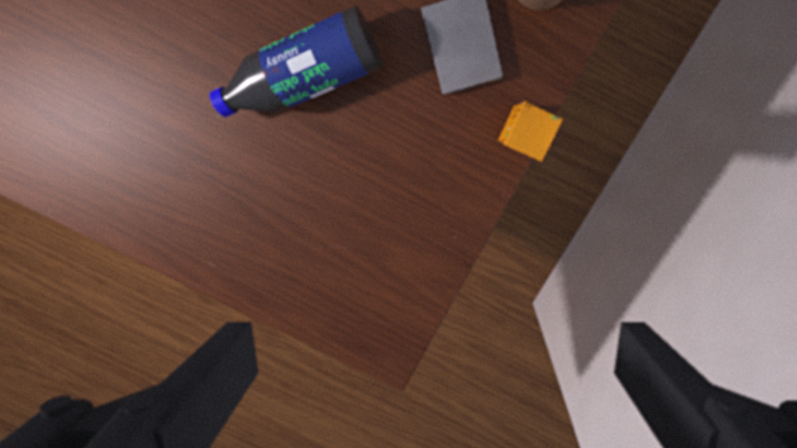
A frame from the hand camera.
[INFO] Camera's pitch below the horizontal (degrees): 74
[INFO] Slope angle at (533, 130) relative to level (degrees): 0
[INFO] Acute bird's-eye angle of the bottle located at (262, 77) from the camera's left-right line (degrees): 22
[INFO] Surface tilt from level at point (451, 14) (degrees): 0
